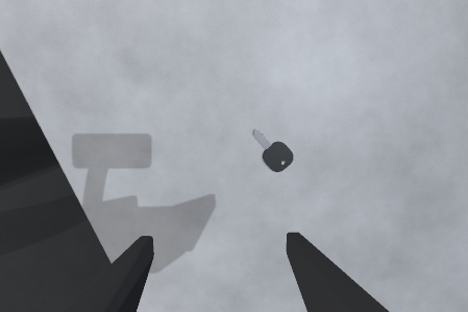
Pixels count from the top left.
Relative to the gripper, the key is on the right.
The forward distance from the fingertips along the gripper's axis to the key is 117 mm.
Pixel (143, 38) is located 179 mm from the end effector's fingertips.
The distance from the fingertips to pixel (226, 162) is 121 mm.
